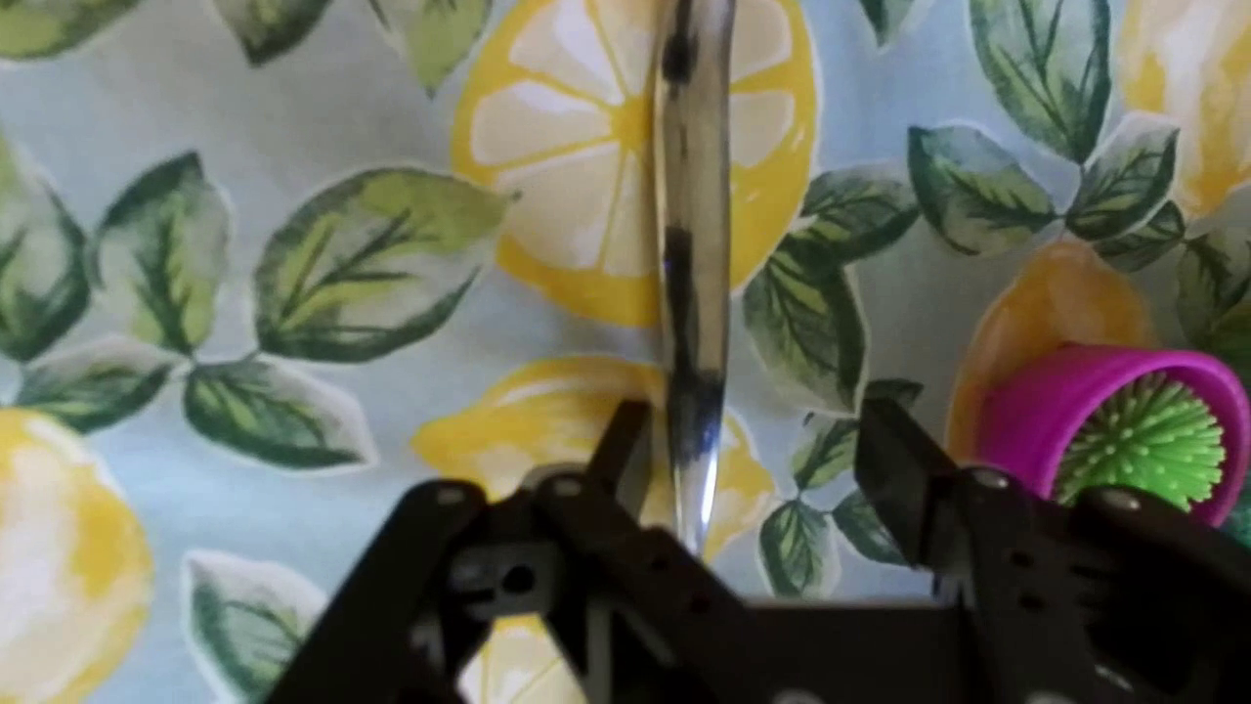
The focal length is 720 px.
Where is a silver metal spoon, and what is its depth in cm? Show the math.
Pixel: (695, 244)
Edge pixels: (659, 275), (729, 276)
Size in the image = √((729 - 659)² + (276 - 275)²) = 70 px
True size ≈ 1.6 cm
Distance from the camera = focal length × true size / size in the image = 720 × 1.6 / 70 = 16.5 cm
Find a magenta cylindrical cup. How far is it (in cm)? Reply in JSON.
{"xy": [1032, 412], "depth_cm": 16.5}
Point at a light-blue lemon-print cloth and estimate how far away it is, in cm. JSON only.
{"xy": [390, 107], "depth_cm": 13.5}
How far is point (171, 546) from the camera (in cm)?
14.8
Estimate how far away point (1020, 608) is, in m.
0.09
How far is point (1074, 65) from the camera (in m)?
0.17
